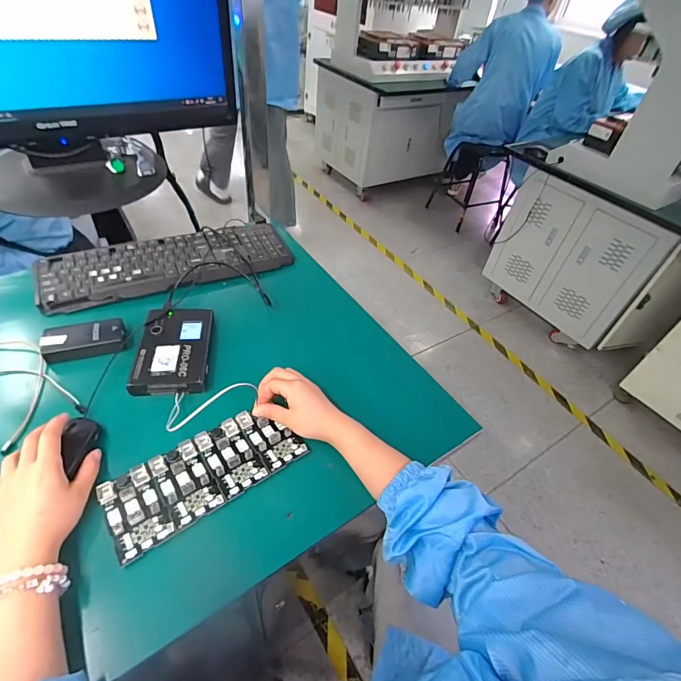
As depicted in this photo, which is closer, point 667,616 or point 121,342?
point 121,342

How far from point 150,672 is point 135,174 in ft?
3.279

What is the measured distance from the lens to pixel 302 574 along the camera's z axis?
3.350 ft

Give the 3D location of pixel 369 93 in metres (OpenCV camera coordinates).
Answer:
(0.158, -1.331, 2.106)

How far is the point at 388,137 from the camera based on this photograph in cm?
234.5

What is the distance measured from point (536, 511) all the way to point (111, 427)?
4.234ft

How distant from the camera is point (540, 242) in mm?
1651

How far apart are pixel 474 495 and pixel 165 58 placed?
2.232 feet

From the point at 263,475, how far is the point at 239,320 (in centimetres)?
29.7

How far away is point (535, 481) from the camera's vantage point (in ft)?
4.506

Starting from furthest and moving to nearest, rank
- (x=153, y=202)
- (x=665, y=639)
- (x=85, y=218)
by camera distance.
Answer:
(x=153, y=202) > (x=85, y=218) > (x=665, y=639)

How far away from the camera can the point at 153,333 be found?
23.09 inches

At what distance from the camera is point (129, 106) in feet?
1.811

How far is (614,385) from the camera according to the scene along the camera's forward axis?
1.606 m

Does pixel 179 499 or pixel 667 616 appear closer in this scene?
pixel 179 499

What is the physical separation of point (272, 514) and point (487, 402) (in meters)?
1.290

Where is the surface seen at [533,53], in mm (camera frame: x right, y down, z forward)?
(941, -1401, 1908)

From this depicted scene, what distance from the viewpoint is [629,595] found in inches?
45.76

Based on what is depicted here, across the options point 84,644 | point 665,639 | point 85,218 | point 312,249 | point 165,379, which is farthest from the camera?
point 312,249

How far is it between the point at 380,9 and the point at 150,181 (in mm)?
2252

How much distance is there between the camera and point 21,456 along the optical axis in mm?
411

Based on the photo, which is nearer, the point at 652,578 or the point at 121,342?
the point at 121,342

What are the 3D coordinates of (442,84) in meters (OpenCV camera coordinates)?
(0.580, -1.463, 2.228)
